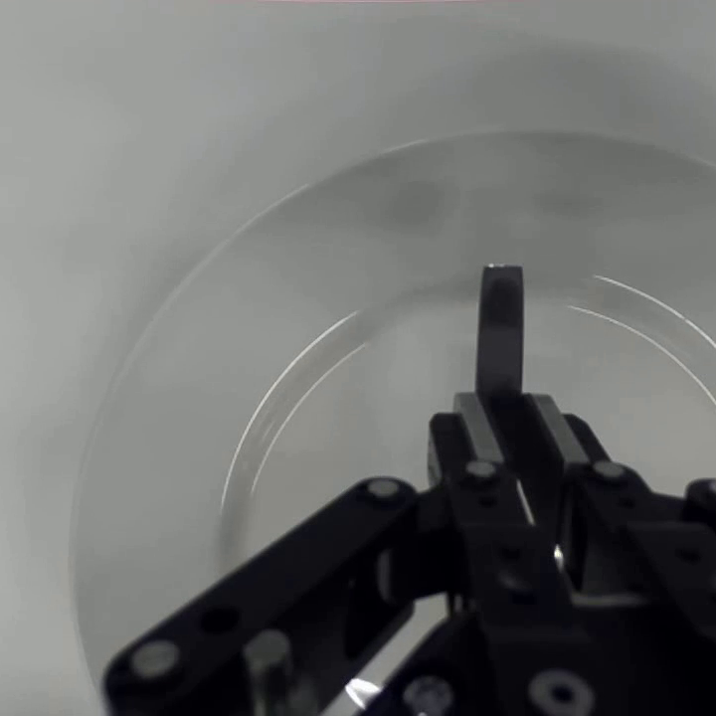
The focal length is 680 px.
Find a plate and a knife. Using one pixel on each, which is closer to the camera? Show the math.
Plate: at (162, 419), depth ≈ 19.4 cm
Knife: at (500, 333), depth ≈ 17.2 cm
Compare the depths: 17.2 < 19.4
Closer to the camera: knife
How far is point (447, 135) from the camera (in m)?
0.206
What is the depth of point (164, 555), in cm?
20.5
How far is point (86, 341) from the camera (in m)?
0.209
